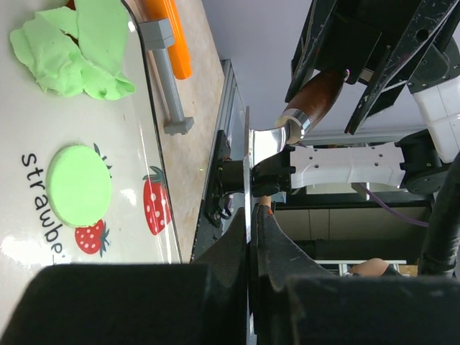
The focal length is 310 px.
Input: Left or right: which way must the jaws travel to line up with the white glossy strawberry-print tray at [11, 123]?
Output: left
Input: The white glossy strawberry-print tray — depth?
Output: ~0.194 meters
